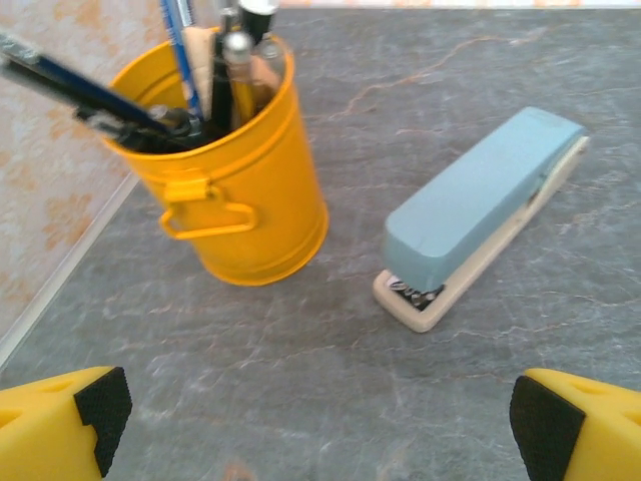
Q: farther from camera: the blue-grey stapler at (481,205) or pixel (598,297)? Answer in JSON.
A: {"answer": "pixel (598,297)"}
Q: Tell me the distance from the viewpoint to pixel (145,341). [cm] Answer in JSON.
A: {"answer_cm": 24.1}
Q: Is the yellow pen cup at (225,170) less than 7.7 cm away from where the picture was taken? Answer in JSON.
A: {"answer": false}
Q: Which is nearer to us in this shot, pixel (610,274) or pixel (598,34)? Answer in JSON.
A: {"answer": "pixel (610,274)"}
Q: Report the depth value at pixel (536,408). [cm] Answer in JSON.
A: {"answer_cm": 8.5}
